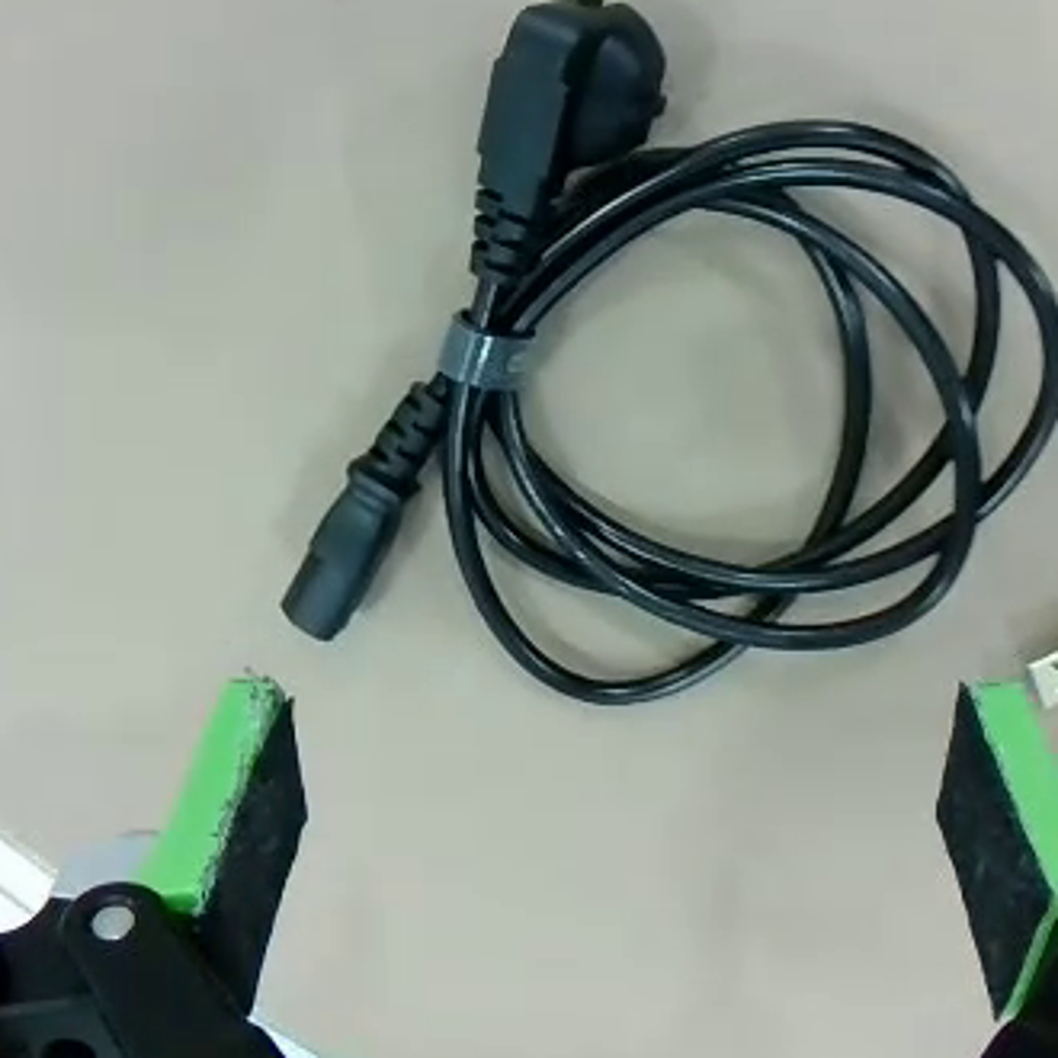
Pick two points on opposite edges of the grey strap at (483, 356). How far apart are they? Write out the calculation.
Physical size ≈ 1.9 cm
Opposite edges: (443, 343), (525, 371)
Size in the image = √((525 - 443)² + (371 - 343)²) = 87 px
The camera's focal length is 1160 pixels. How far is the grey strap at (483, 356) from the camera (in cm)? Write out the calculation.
Depth = focal length × physical size / size in the image = 1160 × 1.9 / 87 = 25.3 cm
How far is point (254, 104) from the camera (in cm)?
27.1
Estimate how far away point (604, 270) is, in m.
0.27
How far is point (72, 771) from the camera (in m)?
0.30
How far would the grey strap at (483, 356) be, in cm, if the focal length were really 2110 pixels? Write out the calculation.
Depth = focal length × physical size / size in the image = 2110 × 1.9 / 87 = 46.1 cm
